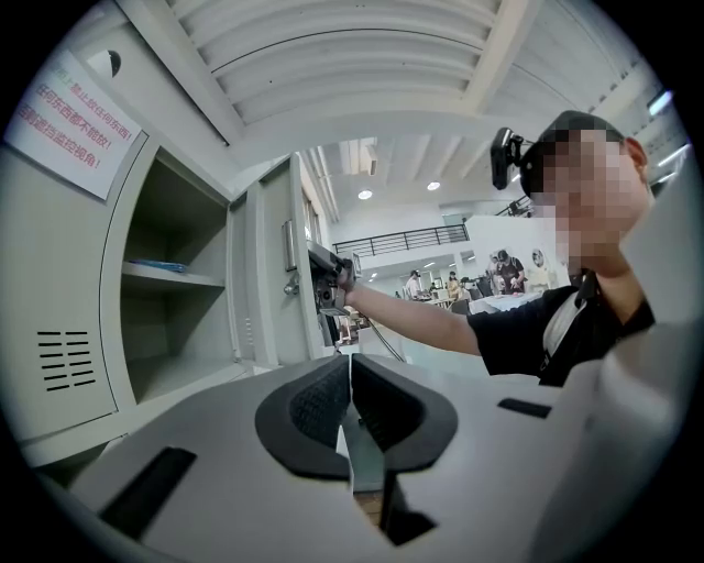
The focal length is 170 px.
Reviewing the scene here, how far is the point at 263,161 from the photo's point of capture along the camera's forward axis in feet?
3.46

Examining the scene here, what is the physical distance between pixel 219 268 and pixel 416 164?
601.0cm

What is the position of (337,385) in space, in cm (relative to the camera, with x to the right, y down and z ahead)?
(-0.8, 6.4, 8.7)

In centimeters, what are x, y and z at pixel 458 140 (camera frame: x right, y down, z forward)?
(314.2, -402.7, 353.9)

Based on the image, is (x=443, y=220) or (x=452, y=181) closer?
(x=452, y=181)

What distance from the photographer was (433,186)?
553.9 cm

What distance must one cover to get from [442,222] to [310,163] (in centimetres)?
582.4

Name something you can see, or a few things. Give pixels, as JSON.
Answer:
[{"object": "locker door", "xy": [270, 274]}]

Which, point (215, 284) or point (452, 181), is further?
point (452, 181)

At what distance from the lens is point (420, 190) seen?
5751 millimetres

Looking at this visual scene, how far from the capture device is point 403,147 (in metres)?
3.86

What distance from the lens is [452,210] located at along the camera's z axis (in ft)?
21.16

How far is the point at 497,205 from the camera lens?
18.863ft

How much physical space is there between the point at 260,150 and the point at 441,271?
23.944 feet

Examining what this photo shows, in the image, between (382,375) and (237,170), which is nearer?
(382,375)

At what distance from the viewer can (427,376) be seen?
73mm

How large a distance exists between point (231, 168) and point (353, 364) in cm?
151.9

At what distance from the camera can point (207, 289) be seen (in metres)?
0.40
